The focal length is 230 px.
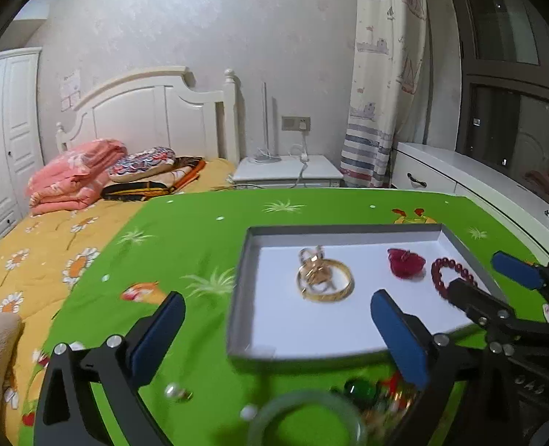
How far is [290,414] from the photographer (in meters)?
0.117

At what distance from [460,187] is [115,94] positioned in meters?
1.829

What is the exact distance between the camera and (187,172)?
3.487 ft

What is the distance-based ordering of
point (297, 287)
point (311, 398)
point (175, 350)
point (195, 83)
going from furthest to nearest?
point (195, 83) → point (297, 287) → point (175, 350) → point (311, 398)

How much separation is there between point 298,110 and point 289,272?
1225 mm

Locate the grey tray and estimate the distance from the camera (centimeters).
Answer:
[239, 282], 20.4 centimeters

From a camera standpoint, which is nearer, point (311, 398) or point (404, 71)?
point (311, 398)

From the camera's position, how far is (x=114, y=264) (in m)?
0.259

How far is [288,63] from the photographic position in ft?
3.545

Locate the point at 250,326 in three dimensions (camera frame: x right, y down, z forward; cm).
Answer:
(-2.2, 9.1, 18.6)

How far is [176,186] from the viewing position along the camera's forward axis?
956 millimetres

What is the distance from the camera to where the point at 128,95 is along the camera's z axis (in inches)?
41.54

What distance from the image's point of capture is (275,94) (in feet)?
3.851

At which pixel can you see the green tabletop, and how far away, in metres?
(191, 245), 0.299 metres

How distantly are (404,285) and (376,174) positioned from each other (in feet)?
2.610

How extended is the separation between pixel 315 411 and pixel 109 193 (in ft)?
3.941

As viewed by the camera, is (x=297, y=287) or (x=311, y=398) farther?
(x=297, y=287)

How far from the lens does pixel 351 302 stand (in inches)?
8.02

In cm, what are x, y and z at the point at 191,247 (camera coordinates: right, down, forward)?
(-11.4, 3.3, 29.5)
